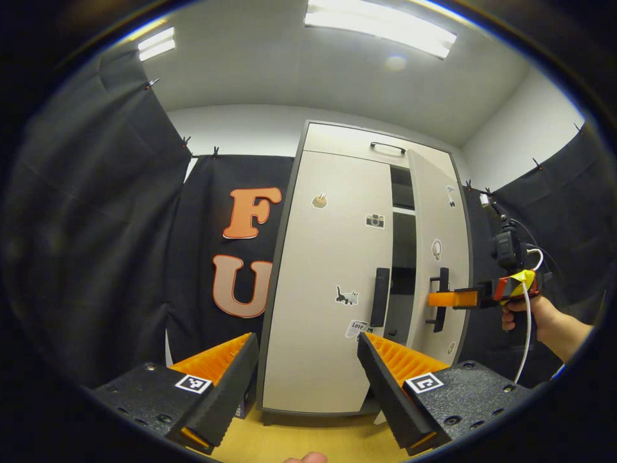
Looking at this photo, what's the depth of the handle at (387, 147)?
About 57.0 centimetres
Let me know the depth of the tall beige shoe cabinet at (317, 334).
About 39.1 centimetres
At what distance from the camera does the spot at pixel (312, 261) appear?
About 44.2 centimetres
